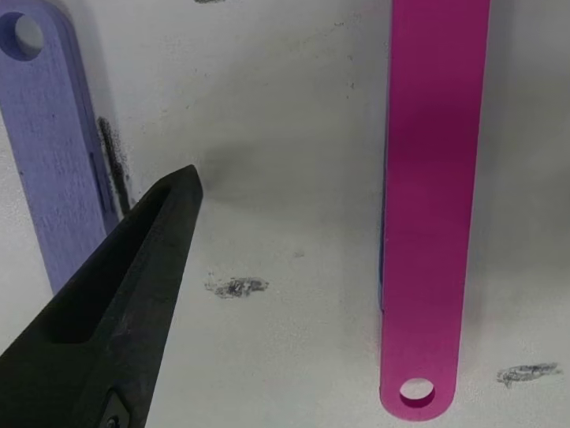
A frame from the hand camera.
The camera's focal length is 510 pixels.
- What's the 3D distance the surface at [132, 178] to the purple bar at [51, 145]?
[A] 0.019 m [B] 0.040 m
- A
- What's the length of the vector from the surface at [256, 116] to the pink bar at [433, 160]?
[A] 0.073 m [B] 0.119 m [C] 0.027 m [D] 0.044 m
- D
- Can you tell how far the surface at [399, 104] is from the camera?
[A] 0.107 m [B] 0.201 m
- A
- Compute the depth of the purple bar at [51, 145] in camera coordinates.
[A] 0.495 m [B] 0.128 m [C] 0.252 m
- B
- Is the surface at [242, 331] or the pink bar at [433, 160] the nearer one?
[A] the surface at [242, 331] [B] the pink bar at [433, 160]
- B
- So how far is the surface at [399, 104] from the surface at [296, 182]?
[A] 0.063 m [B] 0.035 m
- B
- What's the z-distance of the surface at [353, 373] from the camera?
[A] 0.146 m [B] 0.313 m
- A
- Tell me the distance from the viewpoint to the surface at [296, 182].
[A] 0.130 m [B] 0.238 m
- A
